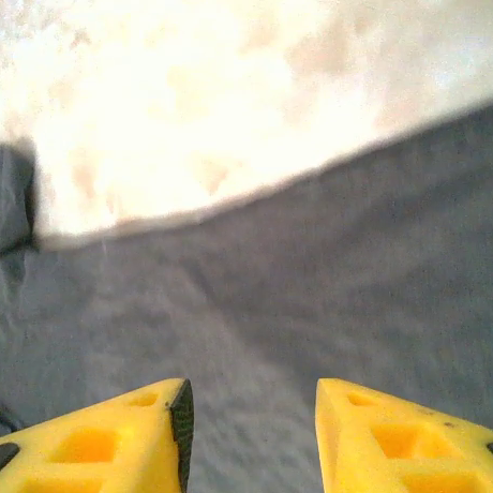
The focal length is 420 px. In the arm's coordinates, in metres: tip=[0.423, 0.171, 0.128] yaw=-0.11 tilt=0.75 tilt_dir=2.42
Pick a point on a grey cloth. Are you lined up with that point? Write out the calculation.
Grey cloth: at (420, 272)
Going straight down, the gripper lands at: (410, 310)
Offset right in the picture ≈ 0.004 m
Offset up in the picture ≈ 0.018 m
Picture right, in the arm's axes = (cos(yaw), sin(yaw)) = (cos(-0.11), sin(-0.11)) = (0.994, -0.110)
Picture up, in the arm's axes = (-sin(yaw), cos(yaw)) = (0.110, 0.994)
Move = offset right × picture right + offset up × picture up = 0.004 × (0.994, -0.110) + 0.018 × (0.110, 0.994) = (0.006, 0.017) m
Goal = tip + move = (0.423, 0.171) + (0.006, 0.017) = (0.429, 0.188) m
Length of the move = √(0.006² + 0.017²) = 0.018 m
Lined up (within 0.02 m)? 0.018 < 0.02, so yes
